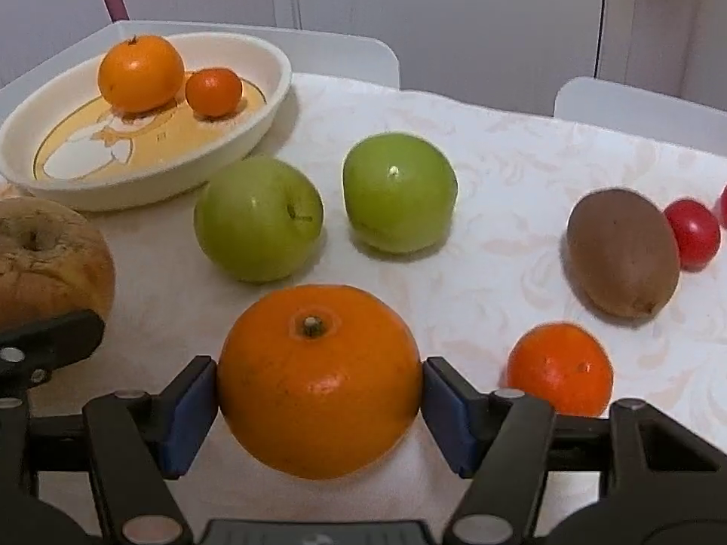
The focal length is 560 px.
**Question:** Is the list [the kiwi at pixel (624, 262), the small orange at pixel (317, 378)] already sorted by image x from largest to smallest, with x growing rightward?
(1) yes
(2) no
**Answer:** 1

**Question:** Suppose the small orange at pixel (317, 378) slid a tiny bit right within the picture. Would its on-screen distance from the kiwi at pixel (624, 262) grow?
(1) no
(2) yes
**Answer:** 1

**Question:** Plotting raw top-origin pixel (x, y) centers on a standard y-up chart, which point sits nearer the chart's bottom, the kiwi at pixel (624, 262) or the small orange at pixel (317, 378)?
(1) the kiwi
(2) the small orange
**Answer:** 1

